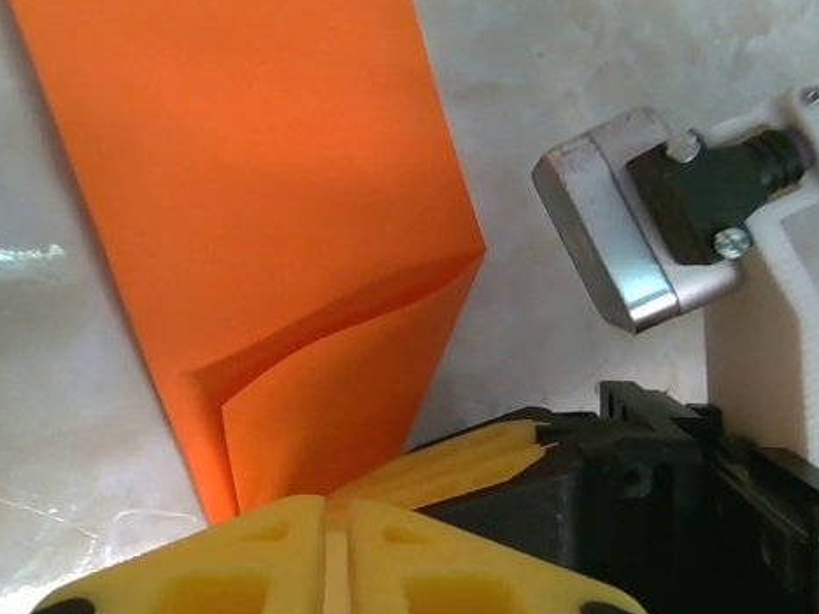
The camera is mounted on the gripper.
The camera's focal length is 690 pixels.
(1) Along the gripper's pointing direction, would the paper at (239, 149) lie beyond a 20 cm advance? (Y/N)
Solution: N.
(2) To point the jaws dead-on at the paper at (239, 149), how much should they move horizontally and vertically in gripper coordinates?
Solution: 2.2 cm to the left / 2.9 cm up.
